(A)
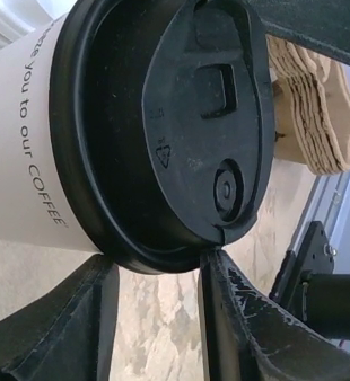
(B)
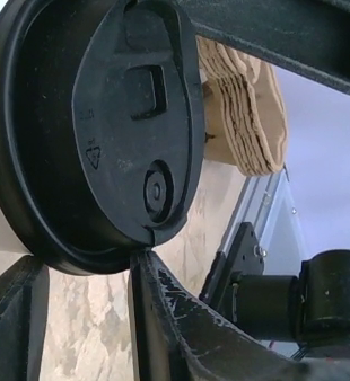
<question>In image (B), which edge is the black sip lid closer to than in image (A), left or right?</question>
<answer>Left.</answer>
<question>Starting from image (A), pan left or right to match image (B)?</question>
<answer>Right.</answer>
